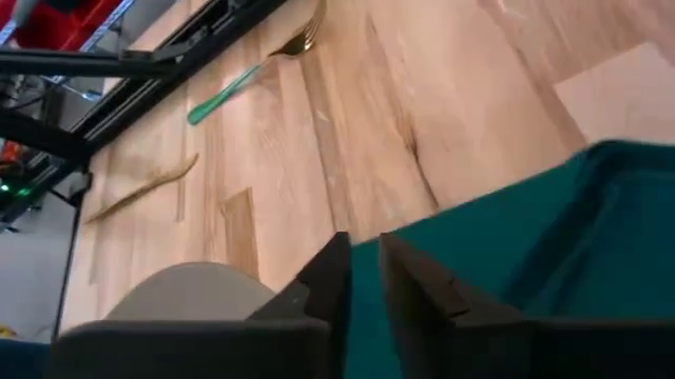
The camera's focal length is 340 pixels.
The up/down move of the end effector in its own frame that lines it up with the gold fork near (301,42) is 7.2 centimetres up.
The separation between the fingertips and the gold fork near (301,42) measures 26.0 centimetres.
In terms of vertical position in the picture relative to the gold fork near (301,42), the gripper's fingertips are further down.
